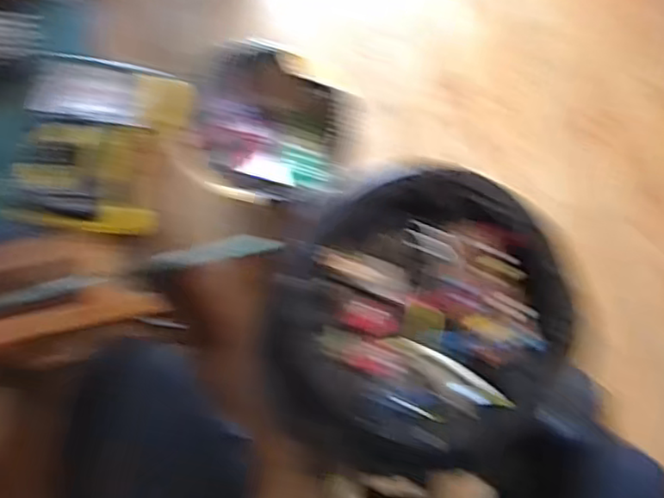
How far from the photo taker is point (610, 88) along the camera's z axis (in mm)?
1248

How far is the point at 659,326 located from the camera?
1.170 meters

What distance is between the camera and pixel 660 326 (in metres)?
1.170

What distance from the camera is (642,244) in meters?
1.226

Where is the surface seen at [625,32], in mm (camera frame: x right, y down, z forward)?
(564, -416, 1248)

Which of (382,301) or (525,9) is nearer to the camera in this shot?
(382,301)

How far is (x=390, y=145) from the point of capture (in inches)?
52.52

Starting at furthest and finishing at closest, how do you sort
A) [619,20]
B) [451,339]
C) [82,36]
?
[619,20], [451,339], [82,36]

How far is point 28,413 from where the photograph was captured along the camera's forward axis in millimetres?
1035

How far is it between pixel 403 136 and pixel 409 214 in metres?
0.789

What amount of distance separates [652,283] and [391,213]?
2.720 ft

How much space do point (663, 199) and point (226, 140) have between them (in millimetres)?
835

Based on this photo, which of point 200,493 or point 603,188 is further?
point 603,188

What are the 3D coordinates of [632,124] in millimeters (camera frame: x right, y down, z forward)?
(574, -237, 1241)

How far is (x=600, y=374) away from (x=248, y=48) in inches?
32.66

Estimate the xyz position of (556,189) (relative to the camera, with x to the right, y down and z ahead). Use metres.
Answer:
(0.442, -0.116, 1.280)

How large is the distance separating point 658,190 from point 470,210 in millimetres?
847

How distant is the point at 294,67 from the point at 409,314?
0.604 m

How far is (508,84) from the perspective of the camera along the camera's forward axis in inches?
50.73

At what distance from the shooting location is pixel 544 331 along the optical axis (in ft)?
1.812

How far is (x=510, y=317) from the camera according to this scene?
547 millimetres

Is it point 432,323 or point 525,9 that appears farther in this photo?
point 525,9

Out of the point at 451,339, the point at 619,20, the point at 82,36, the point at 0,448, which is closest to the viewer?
the point at 82,36
